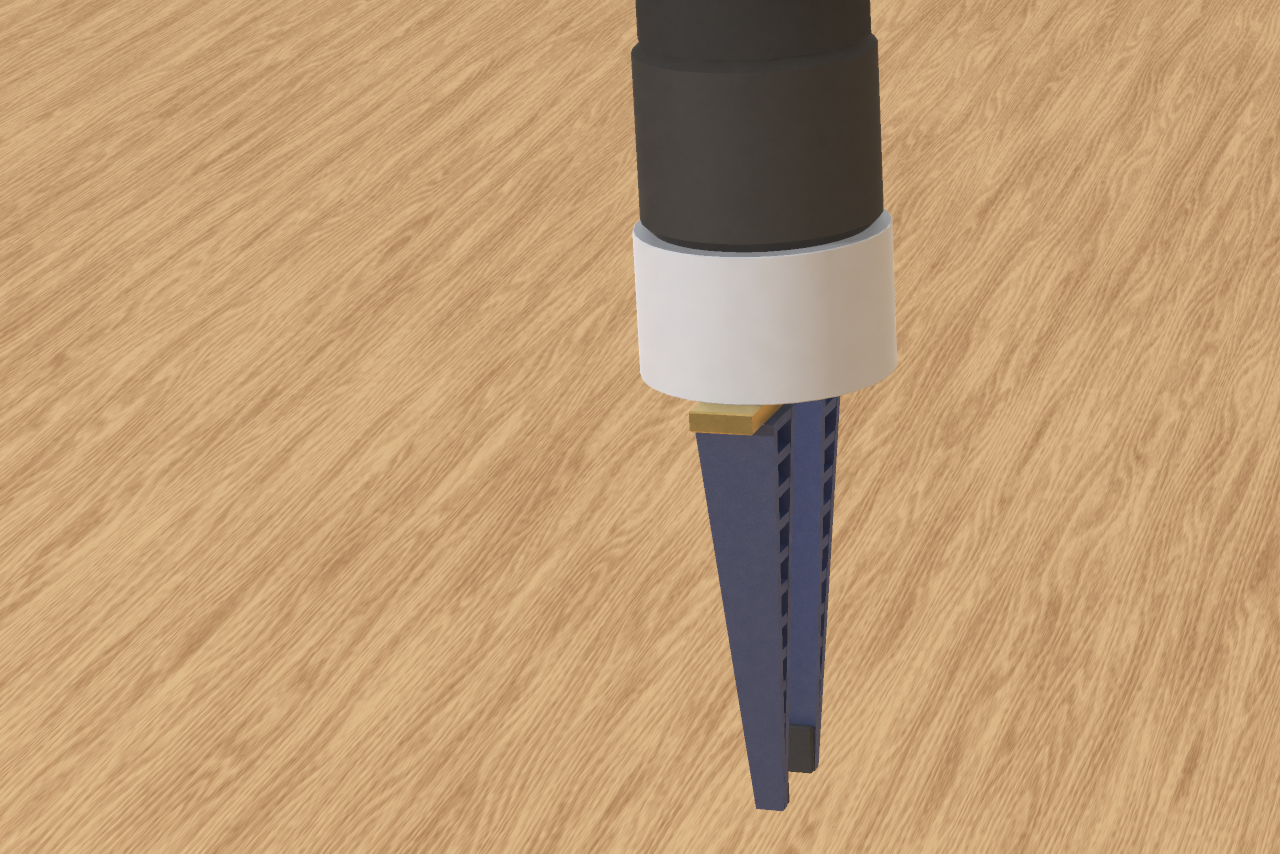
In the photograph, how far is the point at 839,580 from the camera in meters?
2.017

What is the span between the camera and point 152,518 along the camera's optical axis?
209.5cm

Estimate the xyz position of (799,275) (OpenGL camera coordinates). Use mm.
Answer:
(43, 40, -1058)

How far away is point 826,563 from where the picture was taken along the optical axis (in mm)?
1138

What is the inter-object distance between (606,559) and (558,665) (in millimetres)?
143

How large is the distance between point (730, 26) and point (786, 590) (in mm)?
163

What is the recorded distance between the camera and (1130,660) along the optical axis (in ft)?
6.298

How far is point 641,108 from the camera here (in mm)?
1067

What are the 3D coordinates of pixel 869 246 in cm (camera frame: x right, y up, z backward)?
(6.2, 4.9, -106.9)

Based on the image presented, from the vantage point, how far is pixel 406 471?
2.166 meters

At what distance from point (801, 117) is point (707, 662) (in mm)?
888

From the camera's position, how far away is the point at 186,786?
5.823 feet

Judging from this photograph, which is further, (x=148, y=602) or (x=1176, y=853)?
(x=148, y=602)

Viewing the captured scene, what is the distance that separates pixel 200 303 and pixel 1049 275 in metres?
0.536

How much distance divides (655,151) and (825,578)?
147mm

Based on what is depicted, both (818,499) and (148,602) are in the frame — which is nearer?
(818,499)

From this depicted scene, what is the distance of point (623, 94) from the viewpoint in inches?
115.81

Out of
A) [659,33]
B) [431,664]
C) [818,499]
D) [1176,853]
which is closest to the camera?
[659,33]

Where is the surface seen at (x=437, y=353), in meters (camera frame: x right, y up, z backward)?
(-0.120, 0.044, -2.361)

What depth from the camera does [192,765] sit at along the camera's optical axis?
179.6 centimetres

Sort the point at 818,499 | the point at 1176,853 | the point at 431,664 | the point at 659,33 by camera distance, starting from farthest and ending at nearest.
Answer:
1. the point at 431,664
2. the point at 1176,853
3. the point at 818,499
4. the point at 659,33

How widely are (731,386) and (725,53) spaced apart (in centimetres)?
9.1
